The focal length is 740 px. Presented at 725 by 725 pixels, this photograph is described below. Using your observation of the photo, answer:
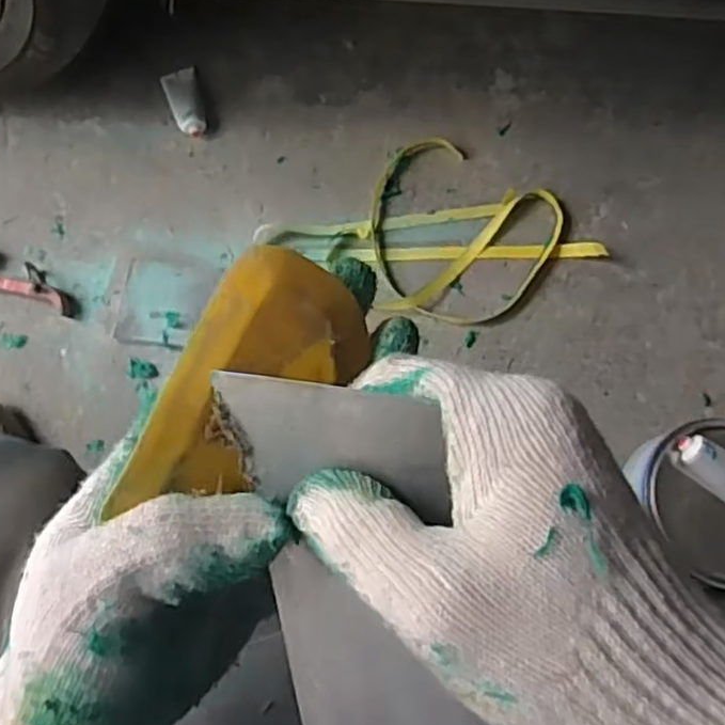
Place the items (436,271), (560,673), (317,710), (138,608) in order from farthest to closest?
(436,271), (317,710), (138,608), (560,673)

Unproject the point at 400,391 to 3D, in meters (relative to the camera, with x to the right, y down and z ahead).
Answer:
(0.011, 0.007, 0.211)

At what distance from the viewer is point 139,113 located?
35.46 inches

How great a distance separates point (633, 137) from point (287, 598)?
2.688ft

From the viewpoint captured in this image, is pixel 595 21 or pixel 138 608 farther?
pixel 595 21

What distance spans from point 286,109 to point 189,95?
0.122 m

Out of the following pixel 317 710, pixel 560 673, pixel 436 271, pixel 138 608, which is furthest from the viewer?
pixel 436 271

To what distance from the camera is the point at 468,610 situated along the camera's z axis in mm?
178

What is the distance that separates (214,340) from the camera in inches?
9.25

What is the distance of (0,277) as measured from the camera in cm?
83.9

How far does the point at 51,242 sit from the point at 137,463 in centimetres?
72.2

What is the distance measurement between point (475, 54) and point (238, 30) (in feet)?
1.013

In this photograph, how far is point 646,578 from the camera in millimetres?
189

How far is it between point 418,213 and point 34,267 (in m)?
0.449

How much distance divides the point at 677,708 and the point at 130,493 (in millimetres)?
150

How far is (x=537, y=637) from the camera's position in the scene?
0.178 metres

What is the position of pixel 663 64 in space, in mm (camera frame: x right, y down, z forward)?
(375, -375, 889)

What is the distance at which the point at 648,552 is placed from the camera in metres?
0.193

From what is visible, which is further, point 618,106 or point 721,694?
point 618,106

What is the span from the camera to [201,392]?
0.763 ft

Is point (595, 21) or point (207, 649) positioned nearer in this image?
point (207, 649)

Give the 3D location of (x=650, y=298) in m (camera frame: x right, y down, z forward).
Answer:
(0.324, -0.077, 0.834)

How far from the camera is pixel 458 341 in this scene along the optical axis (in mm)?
820
